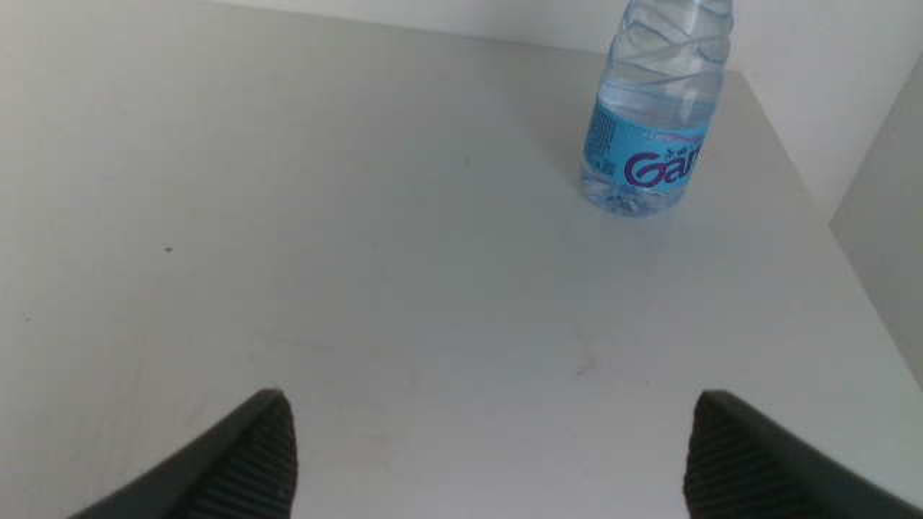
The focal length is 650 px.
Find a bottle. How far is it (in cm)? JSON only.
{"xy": [661, 81], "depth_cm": 34.8}
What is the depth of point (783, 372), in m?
0.315
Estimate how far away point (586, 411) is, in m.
0.284
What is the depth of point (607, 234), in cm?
38.7
